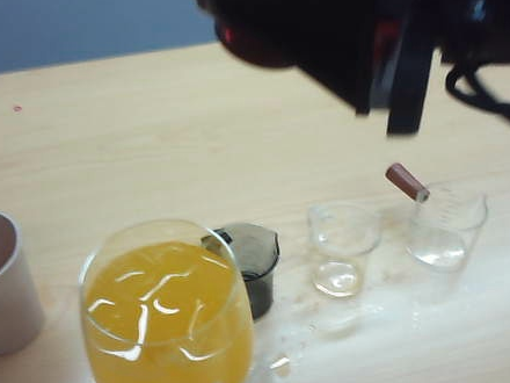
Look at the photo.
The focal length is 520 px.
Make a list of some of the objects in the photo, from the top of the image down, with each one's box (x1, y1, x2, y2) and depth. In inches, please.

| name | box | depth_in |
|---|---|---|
| small clear glass | [407, 183, 488, 272] | 20.1 |
| small clear glass | [308, 202, 381, 297] | 19.8 |

